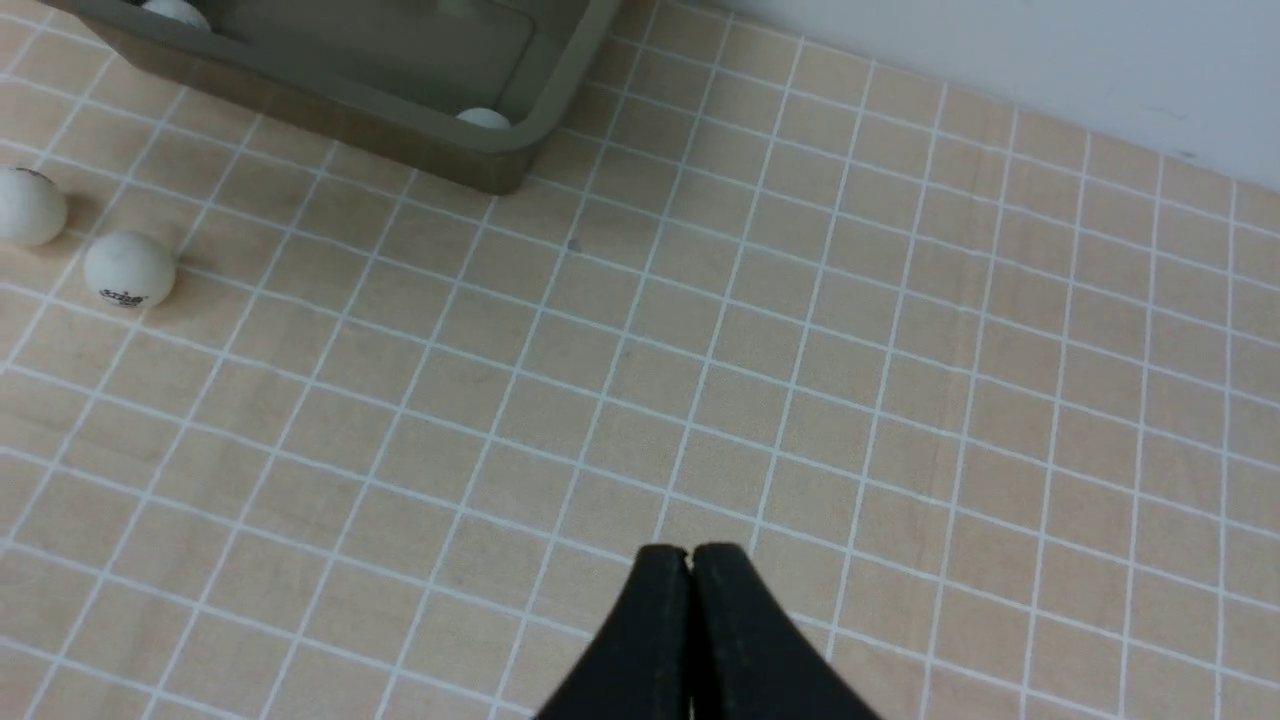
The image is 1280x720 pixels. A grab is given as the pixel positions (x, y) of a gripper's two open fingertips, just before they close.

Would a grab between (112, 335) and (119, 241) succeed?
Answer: Yes

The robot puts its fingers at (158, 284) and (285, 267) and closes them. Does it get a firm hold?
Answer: No

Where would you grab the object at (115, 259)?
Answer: [[88, 317], [192, 249]]

